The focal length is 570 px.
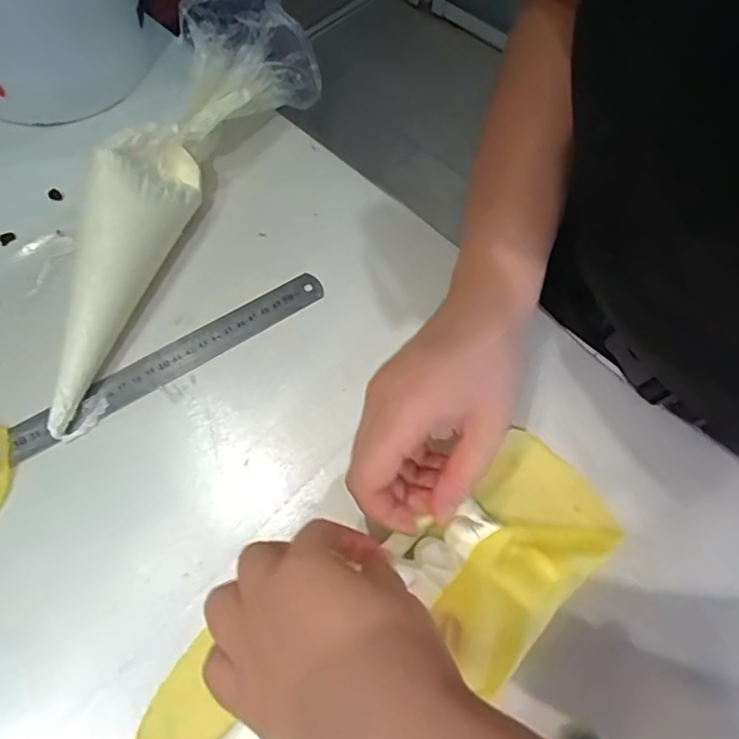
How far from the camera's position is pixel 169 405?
38.8 centimetres

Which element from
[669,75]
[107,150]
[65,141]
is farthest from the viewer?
[65,141]

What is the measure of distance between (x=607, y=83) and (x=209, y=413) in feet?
0.97

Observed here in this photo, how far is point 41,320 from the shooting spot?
417 mm

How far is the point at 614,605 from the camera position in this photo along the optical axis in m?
0.35

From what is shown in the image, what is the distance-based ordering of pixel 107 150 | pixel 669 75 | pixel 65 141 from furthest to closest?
1. pixel 65 141
2. pixel 107 150
3. pixel 669 75

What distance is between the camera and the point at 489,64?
6.507 feet

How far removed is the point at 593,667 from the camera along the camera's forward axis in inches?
12.95

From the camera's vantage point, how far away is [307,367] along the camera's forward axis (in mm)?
403

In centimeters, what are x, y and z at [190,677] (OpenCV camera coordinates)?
(-9.6, 16.1, 31.6)

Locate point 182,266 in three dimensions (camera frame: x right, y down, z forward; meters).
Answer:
(-0.144, -0.081, 0.430)

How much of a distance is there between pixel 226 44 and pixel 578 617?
1.613ft

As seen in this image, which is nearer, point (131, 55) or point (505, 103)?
point (505, 103)

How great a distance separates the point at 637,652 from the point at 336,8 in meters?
2.25

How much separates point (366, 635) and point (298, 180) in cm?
37.6

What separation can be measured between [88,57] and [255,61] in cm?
15.3

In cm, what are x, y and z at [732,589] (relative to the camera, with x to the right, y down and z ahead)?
(21.7, 12.9, 36.2)

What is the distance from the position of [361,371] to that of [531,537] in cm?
15.0

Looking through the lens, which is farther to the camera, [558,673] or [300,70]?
[300,70]

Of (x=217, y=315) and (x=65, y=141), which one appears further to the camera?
(x=65, y=141)

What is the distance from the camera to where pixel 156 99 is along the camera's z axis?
1.634ft

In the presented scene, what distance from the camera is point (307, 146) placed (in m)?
0.49

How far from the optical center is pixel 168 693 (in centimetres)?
31.5
